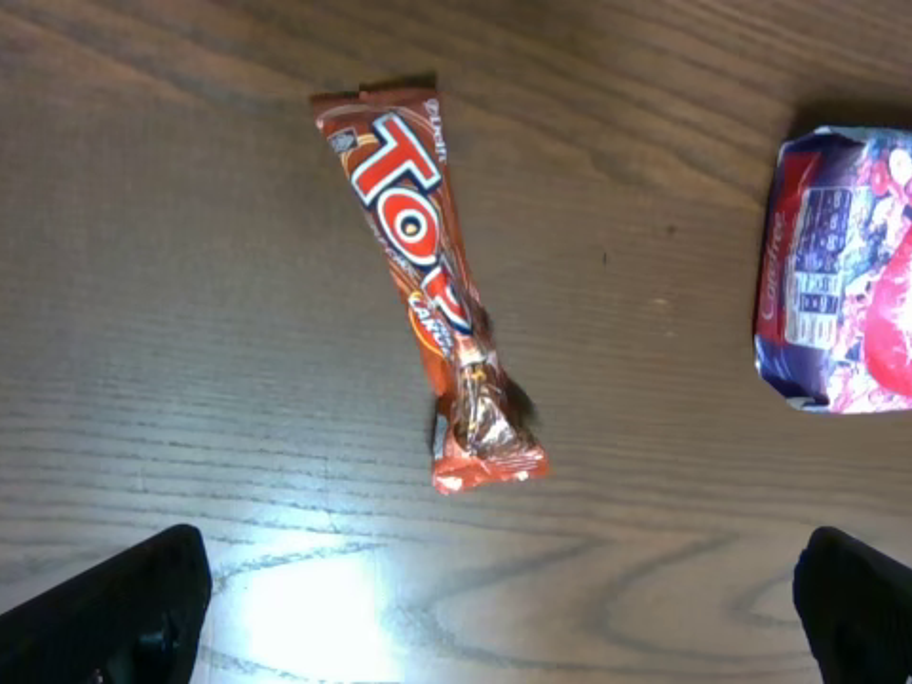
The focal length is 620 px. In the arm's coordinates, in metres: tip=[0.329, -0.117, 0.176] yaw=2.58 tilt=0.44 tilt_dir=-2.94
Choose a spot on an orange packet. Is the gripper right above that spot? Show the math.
Orange packet: at (379, 122)
Spot straight below the gripper: (360, 357)
Offset right in the image ≈ 0.007 m
Offset up in the image ≈ 0.094 m
Image right, in the arm's axes = (cos(yaw), sin(yaw)) = (cos(2.58), sin(2.58)) = (-0.846, 0.533)
Image up, in the arm's axes = (-sin(yaw), cos(yaw)) = (-0.533, -0.846)
Move = offset right · image right + offset up · image up = 0.007 · (-0.846, 0.533) + 0.094 · (-0.533, -0.846) = (-0.056, -0.076) m
Goal = tip + move = (0.329, -0.117) + (-0.056, -0.076) = (0.273, -0.193) m
Distance to move = √((-0.056)² + (-0.076)²) = 0.094 m
Lined up (within 0.02 m)? 0.094 ≥ 0.02, so no
